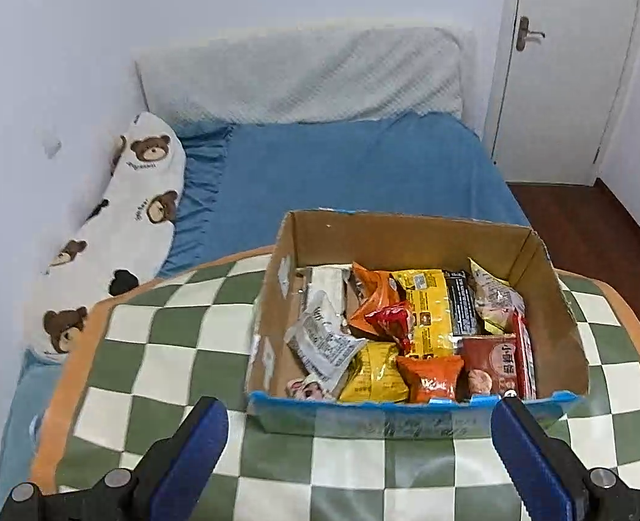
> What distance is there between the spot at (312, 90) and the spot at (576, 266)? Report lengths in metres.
1.475 m.
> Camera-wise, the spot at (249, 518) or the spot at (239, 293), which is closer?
The spot at (249, 518).
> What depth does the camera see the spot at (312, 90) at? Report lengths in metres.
1.551 m.
